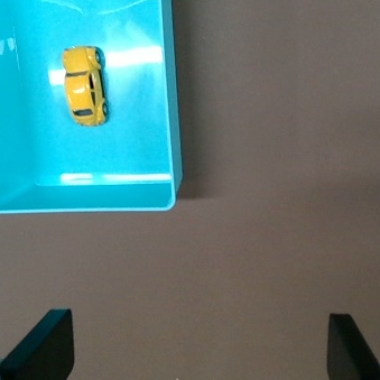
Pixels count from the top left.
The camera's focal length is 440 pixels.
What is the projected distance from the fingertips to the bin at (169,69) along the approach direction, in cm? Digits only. 37.7
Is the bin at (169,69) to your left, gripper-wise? Yes
